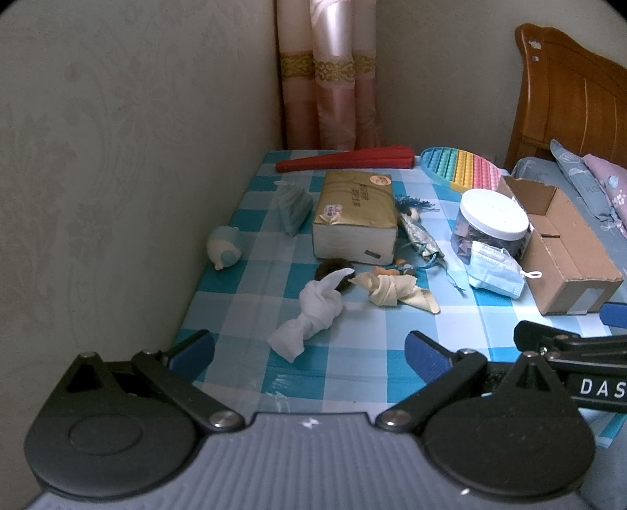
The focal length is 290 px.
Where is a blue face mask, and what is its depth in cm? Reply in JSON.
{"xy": [495, 270], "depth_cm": 28.4}
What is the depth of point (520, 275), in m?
0.28
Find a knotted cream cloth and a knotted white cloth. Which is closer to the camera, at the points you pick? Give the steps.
Knotted cream cloth: pixel (396, 292), depth ≈ 29.2 cm
Knotted white cloth: pixel (309, 314), depth ≈ 26.5 cm
Depths: 26.5 < 29.2
Closer: knotted white cloth
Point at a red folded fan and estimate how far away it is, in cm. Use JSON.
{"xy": [345, 163], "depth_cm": 52.7}
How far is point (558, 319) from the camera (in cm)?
26.0
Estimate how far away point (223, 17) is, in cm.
28.7
